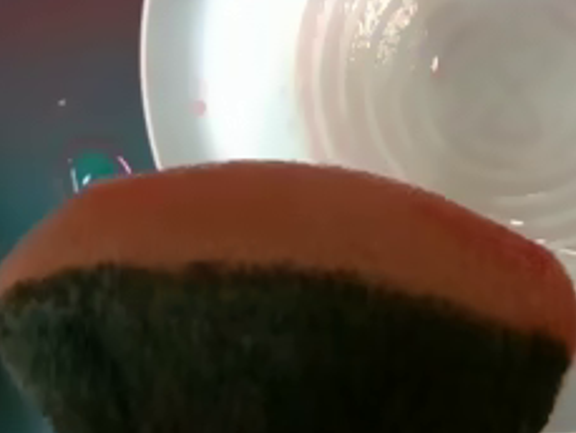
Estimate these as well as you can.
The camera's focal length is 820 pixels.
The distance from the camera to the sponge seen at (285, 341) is 67 millimeters.
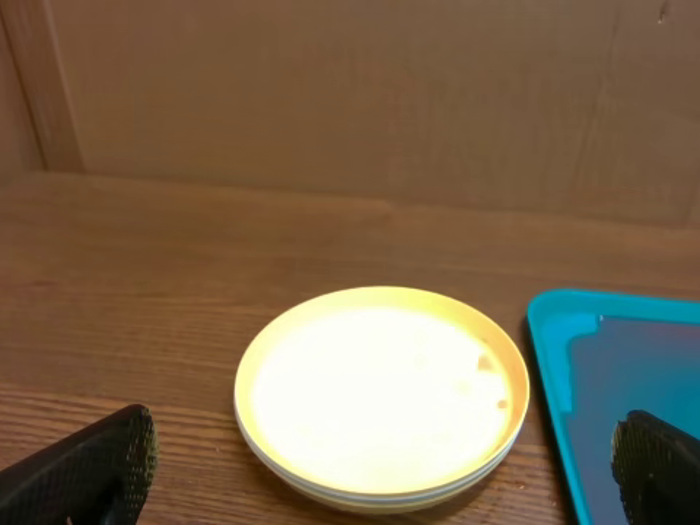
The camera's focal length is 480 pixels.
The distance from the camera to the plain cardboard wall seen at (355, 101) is 572 millimeters.
